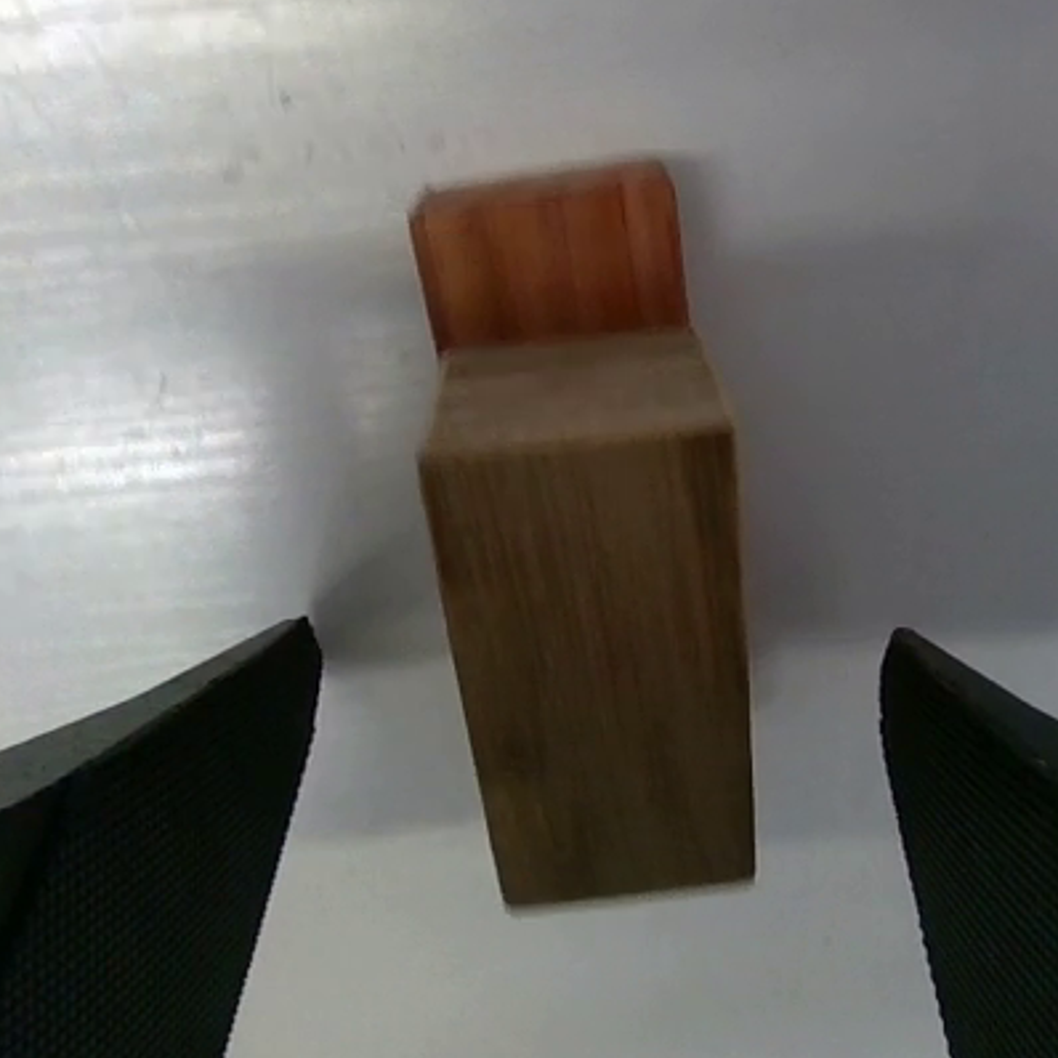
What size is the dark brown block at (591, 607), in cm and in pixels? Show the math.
Actual size ≈ 6.2 cm
Endpoints: (565, 340), (619, 890)
Size in pixels = √((619 - 565)² + (890 - 340)²) = 553 px
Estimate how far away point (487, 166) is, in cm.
12.4
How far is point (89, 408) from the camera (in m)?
0.134
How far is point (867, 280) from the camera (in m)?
0.132
